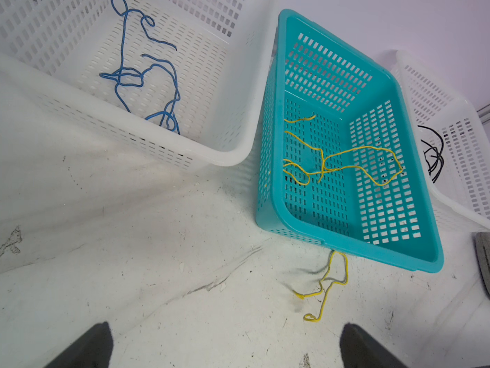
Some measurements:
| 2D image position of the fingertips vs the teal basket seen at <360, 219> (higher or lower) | Lower. |
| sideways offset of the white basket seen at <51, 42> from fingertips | Left 8 inches. |
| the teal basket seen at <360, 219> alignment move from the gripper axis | Right 9 inches and down 4 inches. |
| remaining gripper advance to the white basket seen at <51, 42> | 10 inches. |
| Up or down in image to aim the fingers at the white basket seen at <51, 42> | Up. |
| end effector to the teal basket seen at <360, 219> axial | 11 inches. |
